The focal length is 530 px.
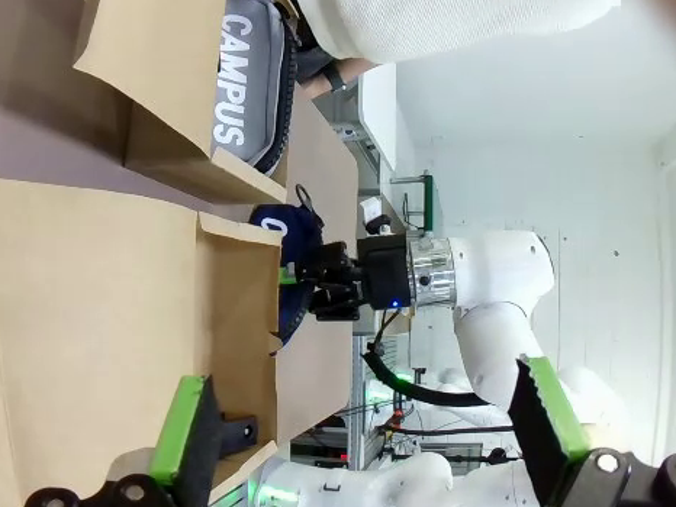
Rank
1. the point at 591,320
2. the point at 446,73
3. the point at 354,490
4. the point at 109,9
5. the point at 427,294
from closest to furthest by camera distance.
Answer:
1. the point at 109,9
2. the point at 427,294
3. the point at 354,490
4. the point at 446,73
5. the point at 591,320

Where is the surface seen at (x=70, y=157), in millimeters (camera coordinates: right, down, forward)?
(-207, -74, 366)

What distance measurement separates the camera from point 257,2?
1.738 feet

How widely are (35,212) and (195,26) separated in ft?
0.66

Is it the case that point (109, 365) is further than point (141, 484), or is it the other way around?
point (109, 365)

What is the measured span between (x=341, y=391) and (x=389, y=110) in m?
1.02

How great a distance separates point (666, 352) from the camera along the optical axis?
3061 millimetres

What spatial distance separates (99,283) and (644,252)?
368.9cm

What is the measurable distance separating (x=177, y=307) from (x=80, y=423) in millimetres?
124

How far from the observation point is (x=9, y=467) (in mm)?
208

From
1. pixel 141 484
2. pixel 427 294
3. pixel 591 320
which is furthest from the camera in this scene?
pixel 591 320

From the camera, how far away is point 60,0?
0.33 meters

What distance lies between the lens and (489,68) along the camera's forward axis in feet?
8.80

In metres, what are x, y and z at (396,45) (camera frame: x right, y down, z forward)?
(0.099, -0.350, 0.836)

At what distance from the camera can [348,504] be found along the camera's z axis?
0.97 m

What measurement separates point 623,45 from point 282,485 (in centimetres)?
262.0

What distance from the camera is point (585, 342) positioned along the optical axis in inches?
127.21

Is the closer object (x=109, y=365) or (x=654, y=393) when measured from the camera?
(x=109, y=365)

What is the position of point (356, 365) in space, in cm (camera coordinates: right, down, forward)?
(7.1, 44.3, 204.4)

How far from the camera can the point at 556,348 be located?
327.9 centimetres

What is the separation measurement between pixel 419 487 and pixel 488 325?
46.9cm

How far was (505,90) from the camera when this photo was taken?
2906 mm

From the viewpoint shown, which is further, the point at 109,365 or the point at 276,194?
the point at 276,194
